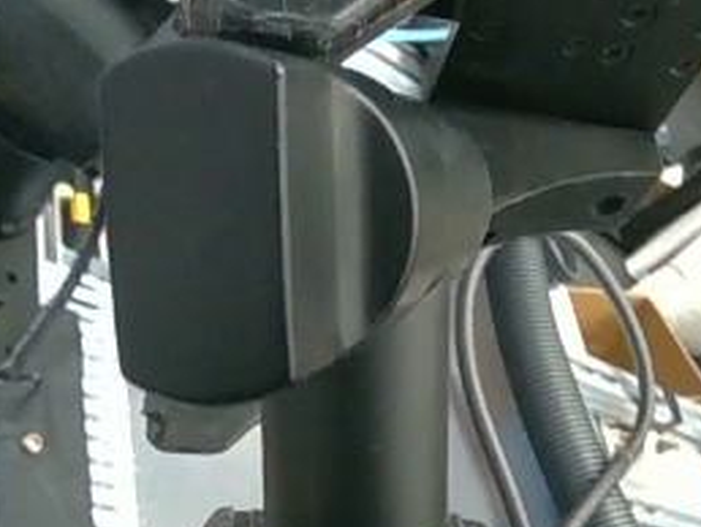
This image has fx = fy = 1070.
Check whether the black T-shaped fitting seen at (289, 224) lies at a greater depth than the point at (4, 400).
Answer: no
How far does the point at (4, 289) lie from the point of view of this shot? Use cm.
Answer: 48.4 cm
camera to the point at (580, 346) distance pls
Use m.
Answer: 0.886 m
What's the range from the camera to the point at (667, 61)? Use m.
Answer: 0.207 m
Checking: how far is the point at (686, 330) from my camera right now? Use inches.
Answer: 123.8 in
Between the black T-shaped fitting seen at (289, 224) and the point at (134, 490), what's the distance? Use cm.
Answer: 42.2 cm
